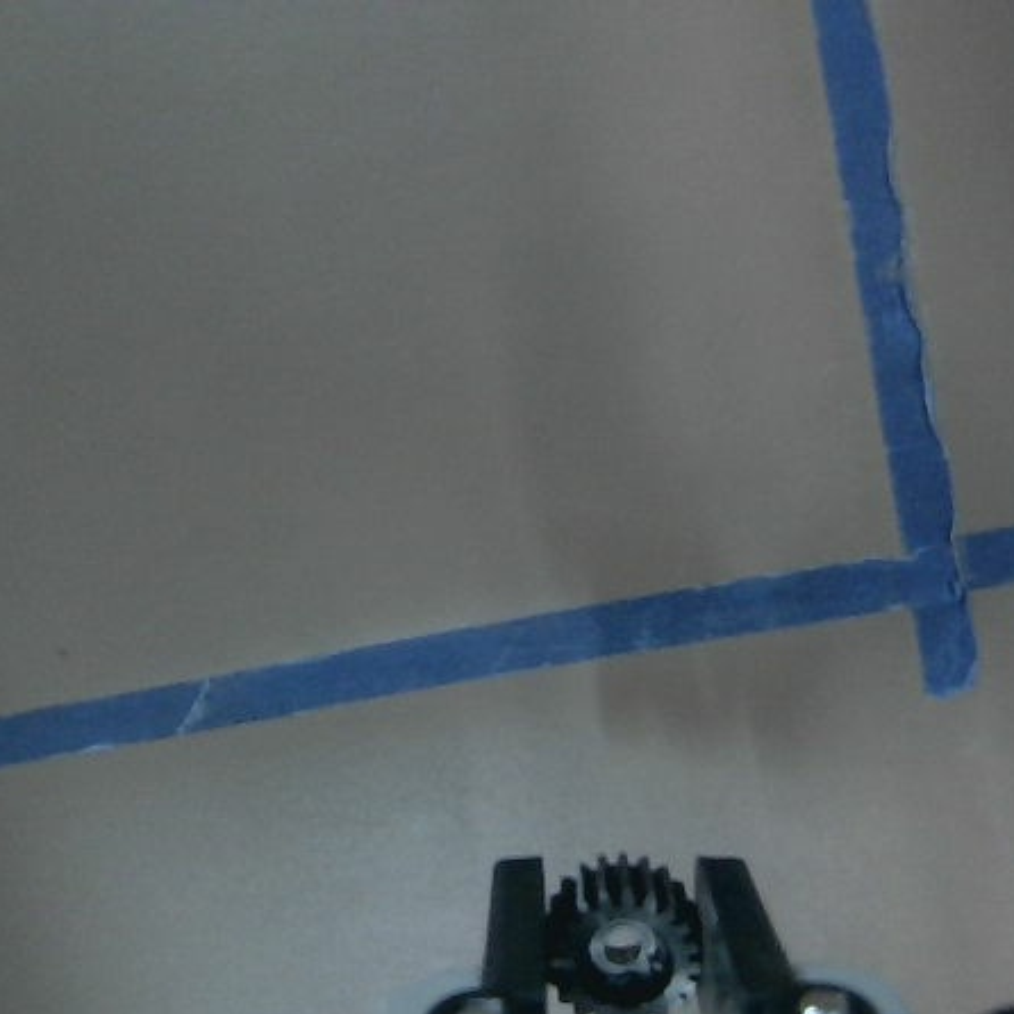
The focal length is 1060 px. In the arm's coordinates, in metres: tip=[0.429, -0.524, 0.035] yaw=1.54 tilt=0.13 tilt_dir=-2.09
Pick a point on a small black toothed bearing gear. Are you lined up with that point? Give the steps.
Small black toothed bearing gear: pixel (621, 958)
Spot straight below the gripper: (619, 926)
Error right in the image ≈ 0.002 m
Error up in the image ≈ 0.005 m, after correcting for the viewing angle (in raw pixels, the point is below the landing spot)
Image right, in the arm's axes = (cos(yaw), sin(yaw)) = (cos(1.54), sin(1.54)) = (0.031, 1.000)
Image up, in the arm's axes = (-sin(yaw), cos(yaw)) = (-1.000, 0.031)
Move = error right * image right + error up * image up = 0.002 * (0.031, 1.000) + 0.005 * (-1.000, 0.031) = (-0.005, 0.002) m
New position = tip + move = (0.429, -0.524) + (-0.005, 0.002) = (0.424, -0.522) m
Distance to move = sqrt((-0.005)^2 + 0.002^2) = 0.005 m
Lined up (within 0.02 m)? 0.005 < 0.02, so yes
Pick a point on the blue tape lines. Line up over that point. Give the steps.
Blue tape lines: pixel (933, 596)
Spot straight below the gripper: (619, 926)
Error right in the image ≈ 0.055 m
Error up in the image ≈ 0.046 m
Image right, in the arm's axes = (cos(yaw), sin(yaw)) = (cos(1.54), sin(1.54)) = (0.031, 1.000)
Image up, in the arm's axes = (-sin(yaw), cos(yaw)) = (-1.000, 0.031)
Move = error right * image right + error up * image up = 0.055 * (0.031, 1.000) + 0.046 * (-1.000, 0.031) = (-0.044, 0.056) m
New position = tip + move = (0.429, -0.524) + (-0.044, 0.056) = (0.385, -0.468) m
Distance to move = sqrt((-0.044)^2 + 0.056^2) = 0.071 m
Lined up to begin with (within 0.02 m)? 0.071 >= 0.02, so no
